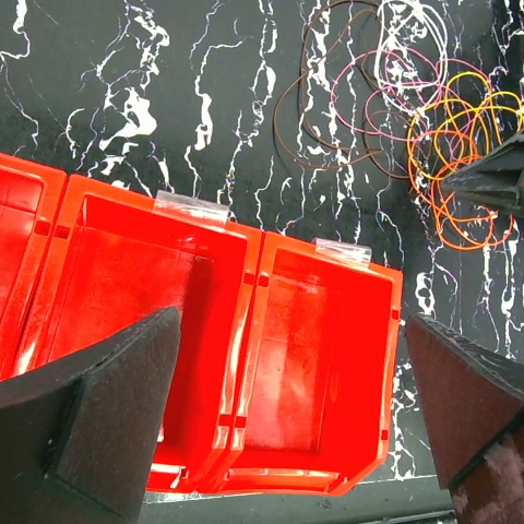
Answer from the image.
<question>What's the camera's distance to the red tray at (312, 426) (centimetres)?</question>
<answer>roughly 36.3 cm</answer>
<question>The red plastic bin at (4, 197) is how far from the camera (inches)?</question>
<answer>roughly 10.4 in</answer>
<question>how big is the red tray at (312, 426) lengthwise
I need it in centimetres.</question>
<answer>roughly 17.0 cm</answer>
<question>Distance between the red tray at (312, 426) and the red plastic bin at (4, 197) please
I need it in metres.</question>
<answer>roughly 0.285 m</answer>
